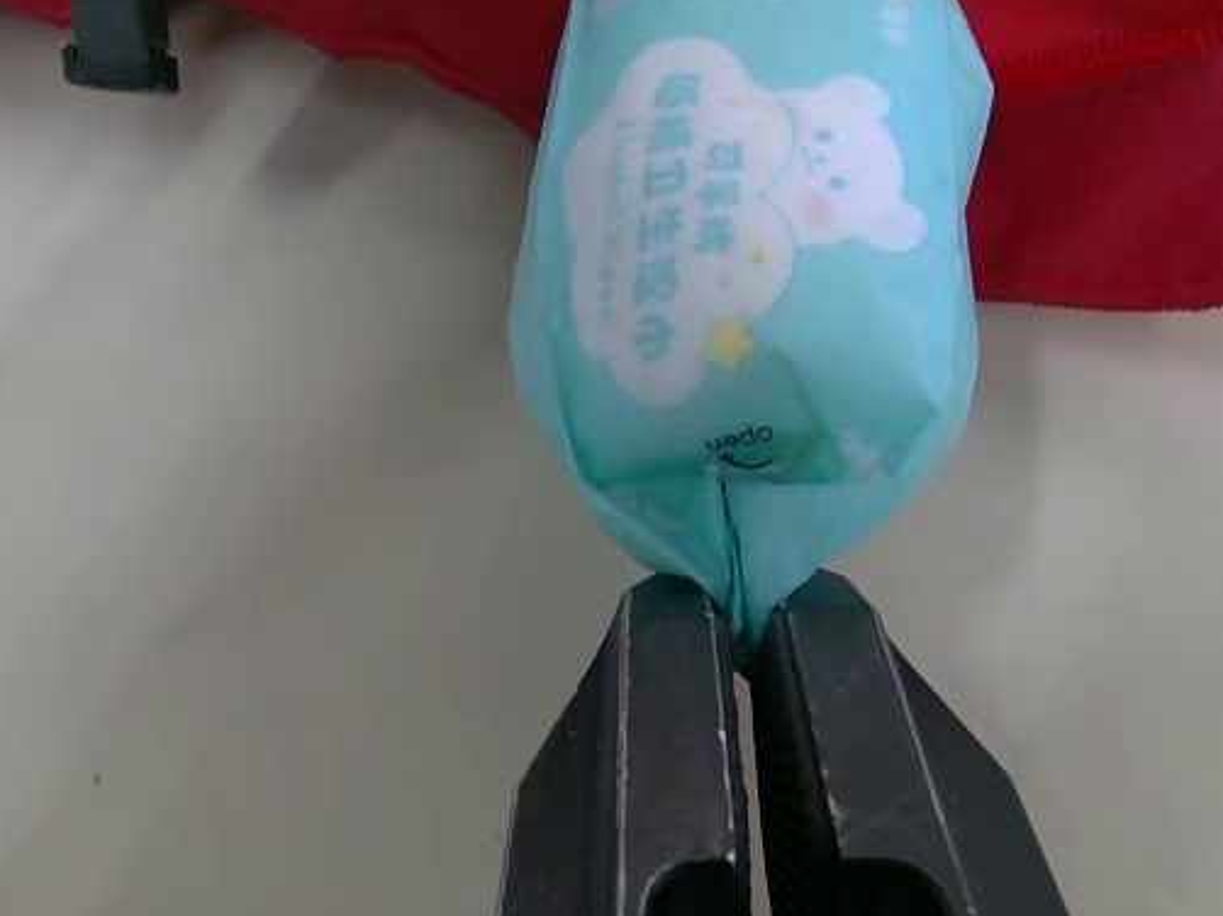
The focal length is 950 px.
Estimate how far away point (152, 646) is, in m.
0.12
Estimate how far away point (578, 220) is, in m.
0.09
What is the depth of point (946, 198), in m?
0.09
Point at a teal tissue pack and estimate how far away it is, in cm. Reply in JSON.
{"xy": [744, 339], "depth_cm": 8.3}
